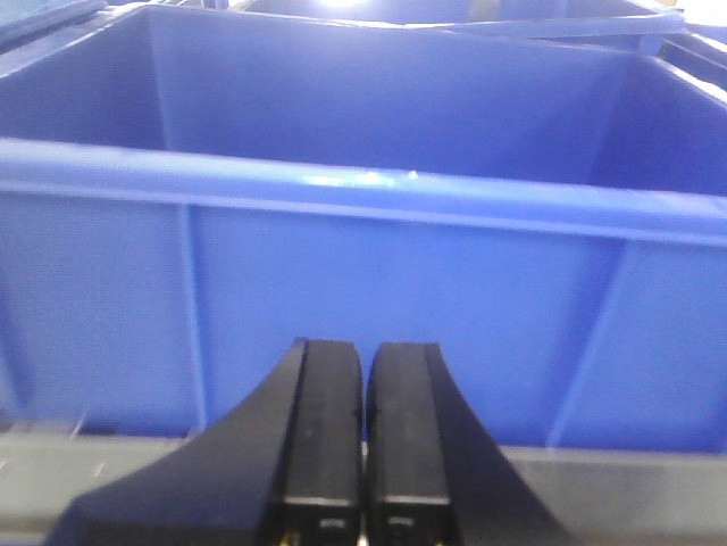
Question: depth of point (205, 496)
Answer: 63 mm, roughly.

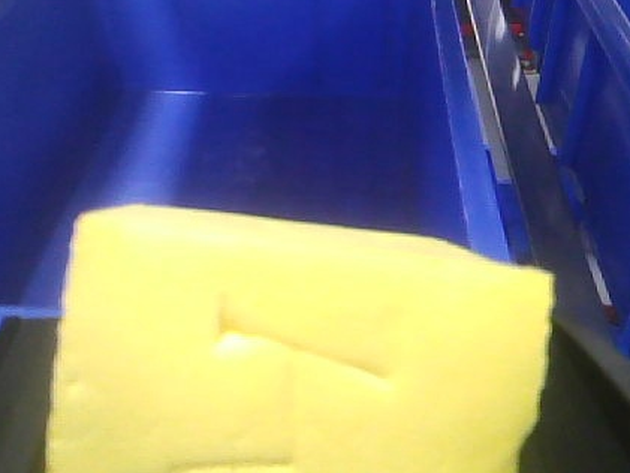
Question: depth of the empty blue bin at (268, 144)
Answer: 679 mm, roughly.

